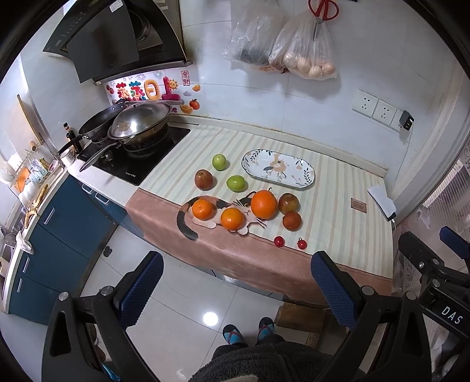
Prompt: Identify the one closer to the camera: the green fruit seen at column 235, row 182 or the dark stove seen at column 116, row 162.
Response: Looks like the green fruit.

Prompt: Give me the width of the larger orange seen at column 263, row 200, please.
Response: Approximately 0.078 m.

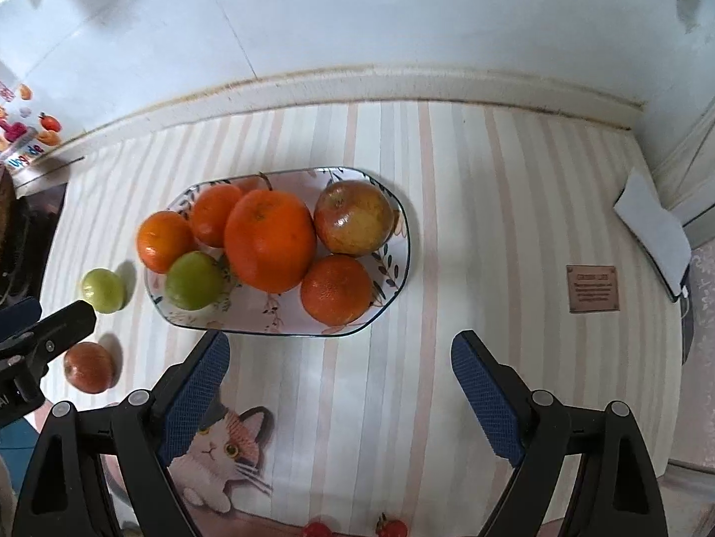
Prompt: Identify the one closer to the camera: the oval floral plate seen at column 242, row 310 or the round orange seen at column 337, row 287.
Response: Looks like the round orange.

